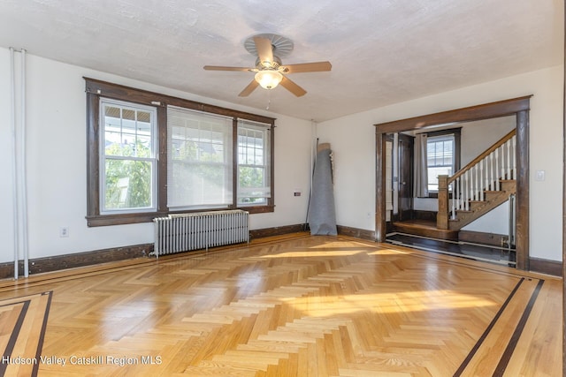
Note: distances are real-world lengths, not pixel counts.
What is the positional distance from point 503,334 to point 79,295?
376 centimetres

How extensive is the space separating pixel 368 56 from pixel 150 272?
146 inches

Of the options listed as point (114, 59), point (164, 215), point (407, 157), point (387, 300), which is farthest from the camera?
point (407, 157)

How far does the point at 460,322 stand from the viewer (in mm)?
2197

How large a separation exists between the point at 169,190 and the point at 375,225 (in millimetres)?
3827

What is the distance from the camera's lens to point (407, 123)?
4684mm

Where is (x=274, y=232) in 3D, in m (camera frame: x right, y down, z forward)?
(-0.18, 0.93, 5.62)

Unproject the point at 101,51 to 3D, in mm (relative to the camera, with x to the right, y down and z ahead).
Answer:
(-2075, -1565, 3057)

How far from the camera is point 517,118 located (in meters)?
3.57

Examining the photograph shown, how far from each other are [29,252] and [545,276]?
20.4 ft

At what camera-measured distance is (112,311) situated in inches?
92.0

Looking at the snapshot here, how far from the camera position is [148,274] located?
3.31 metres

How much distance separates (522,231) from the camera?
352 cm

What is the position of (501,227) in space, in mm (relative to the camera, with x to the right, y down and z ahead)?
(4216, 749, 5156)

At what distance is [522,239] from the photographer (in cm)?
351

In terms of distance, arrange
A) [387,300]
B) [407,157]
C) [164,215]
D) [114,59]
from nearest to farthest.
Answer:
[387,300] < [114,59] < [164,215] < [407,157]

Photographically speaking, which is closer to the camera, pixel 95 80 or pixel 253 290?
pixel 253 290

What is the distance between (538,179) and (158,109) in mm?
5345

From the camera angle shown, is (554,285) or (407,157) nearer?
(554,285)

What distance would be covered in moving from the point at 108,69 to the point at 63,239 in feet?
7.49

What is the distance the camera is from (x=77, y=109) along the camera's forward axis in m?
3.48

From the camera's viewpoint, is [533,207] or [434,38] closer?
[434,38]

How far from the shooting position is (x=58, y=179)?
133 inches
